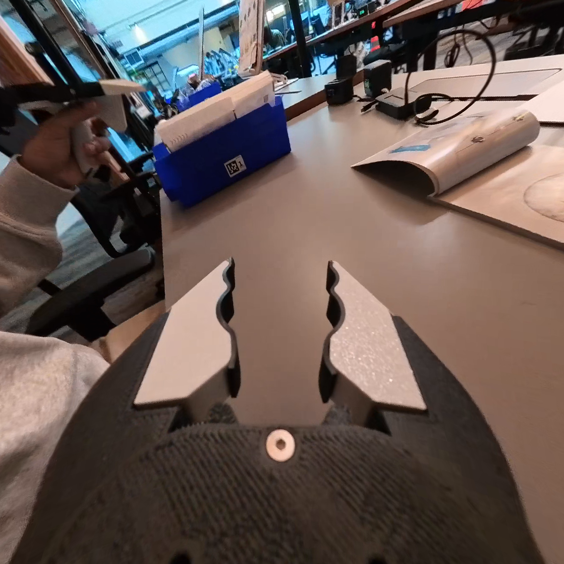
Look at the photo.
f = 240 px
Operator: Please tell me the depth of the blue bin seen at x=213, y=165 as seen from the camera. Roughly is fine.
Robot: 48 cm
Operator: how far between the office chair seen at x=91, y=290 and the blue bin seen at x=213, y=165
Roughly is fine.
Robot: 32 cm
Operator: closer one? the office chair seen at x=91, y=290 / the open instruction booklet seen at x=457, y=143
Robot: the open instruction booklet
